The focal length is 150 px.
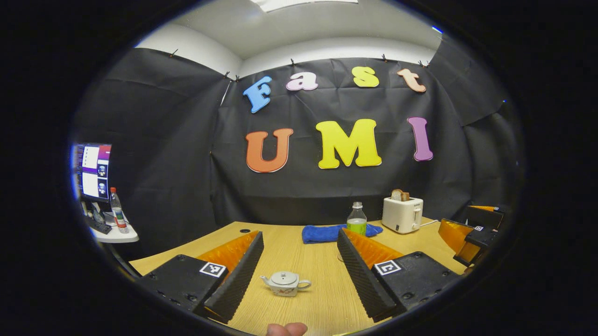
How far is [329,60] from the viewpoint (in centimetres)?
88.9

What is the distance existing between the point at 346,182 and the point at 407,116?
585mm

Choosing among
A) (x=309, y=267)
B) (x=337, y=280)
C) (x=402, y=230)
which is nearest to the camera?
(x=337, y=280)

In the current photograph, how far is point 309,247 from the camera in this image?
49.9 centimetres

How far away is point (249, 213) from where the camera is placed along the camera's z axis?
0.856 meters

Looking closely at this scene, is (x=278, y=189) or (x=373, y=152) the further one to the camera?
(x=278, y=189)

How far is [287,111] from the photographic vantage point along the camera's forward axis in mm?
906

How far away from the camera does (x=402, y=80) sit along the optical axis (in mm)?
658

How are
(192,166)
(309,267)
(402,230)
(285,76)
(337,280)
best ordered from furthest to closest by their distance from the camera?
(285,76), (192,166), (402,230), (309,267), (337,280)

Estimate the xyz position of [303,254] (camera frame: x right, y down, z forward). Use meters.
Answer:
(0.013, 0.330, 0.444)

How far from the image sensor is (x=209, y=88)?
2.877ft

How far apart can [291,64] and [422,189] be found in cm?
142.5

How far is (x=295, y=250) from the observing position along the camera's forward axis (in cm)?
47.3

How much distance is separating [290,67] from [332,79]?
1.359 feet

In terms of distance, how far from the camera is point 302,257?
1.364 ft

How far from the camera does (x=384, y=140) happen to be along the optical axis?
0.696m

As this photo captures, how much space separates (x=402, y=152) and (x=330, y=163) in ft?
1.329

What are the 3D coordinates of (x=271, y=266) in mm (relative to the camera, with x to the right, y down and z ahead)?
(-86, 326, 357)

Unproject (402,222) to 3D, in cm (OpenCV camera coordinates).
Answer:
(40.7, 23.6, 45.8)

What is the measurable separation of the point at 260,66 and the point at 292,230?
5.279 ft

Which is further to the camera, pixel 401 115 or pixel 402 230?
pixel 401 115

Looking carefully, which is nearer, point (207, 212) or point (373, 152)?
point (373, 152)

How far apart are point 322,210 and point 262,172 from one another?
41.7 centimetres
